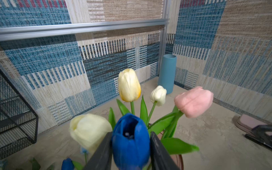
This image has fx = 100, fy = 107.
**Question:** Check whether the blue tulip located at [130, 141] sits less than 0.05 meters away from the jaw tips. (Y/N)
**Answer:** Y

